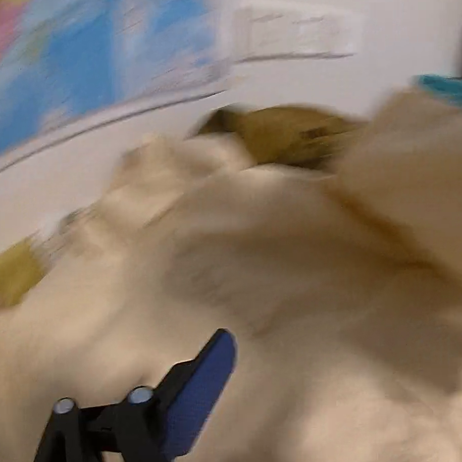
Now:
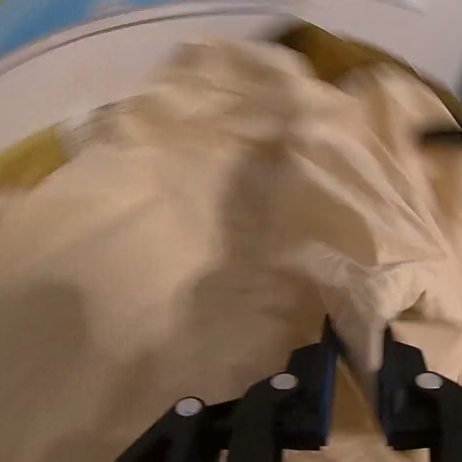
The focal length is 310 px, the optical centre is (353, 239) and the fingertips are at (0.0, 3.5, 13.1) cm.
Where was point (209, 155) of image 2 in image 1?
[168, 257]
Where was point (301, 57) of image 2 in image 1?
[236, 145]
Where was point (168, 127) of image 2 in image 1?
[128, 234]
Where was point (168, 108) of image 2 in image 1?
[124, 212]
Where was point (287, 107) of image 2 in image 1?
[230, 199]
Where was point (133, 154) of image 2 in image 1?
[101, 263]
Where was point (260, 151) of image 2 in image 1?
[214, 245]
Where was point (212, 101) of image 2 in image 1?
[163, 202]
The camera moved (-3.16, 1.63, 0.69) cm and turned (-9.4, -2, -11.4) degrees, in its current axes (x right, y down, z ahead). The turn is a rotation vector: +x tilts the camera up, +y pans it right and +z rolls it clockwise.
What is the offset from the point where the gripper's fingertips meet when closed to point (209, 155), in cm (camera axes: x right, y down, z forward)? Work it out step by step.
In image 1: (168, 257)
Lens distortion: too large to triangulate
Estimated depth ≈ 24.8 cm
Right of the camera ≈ -12.8 cm
Down from the camera ≈ -7.5 cm
From the fingertips = (right, down, depth) − fingertips = (-12.8, -7.5, 24.8) − (0.0, 3.5, 13.1) = (-12.8, -11.0, 11.7) cm
Would the fingertips close on that exact spot? no
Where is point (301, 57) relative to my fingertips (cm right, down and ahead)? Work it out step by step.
In image 1: (236, 145)
Lens distortion: significant, but it mostly cancels in the depth
With the camera's turn undone = (236, 145) rotated by (9.4, 2, 11.4) degrees = (267, 66)
Disparity in x = 267 − 301 = -34 px
Pixels from centre = 267 − 353 = -86 px
Depth = (focal length × move right − pixels from centre × move ahead) / disparity = (310 × (-3.16) − (-86) × 0.69) / (-34) = (-979.6 − (-59.34)) / (-34) = -920.26 / (-34) = 27.1 cm
Right of the camera ≈ -5.3 cm
Down from the camera ≈ -18.4 cm
From the fingertips = (right, down, depth) − fingertips = (-5.3, -18.4, 27.1) − (0.0, 3.5, 13.1) = (-5.3, -21.9, 14.0) cm
Would the fingertips close on that exact spot? no
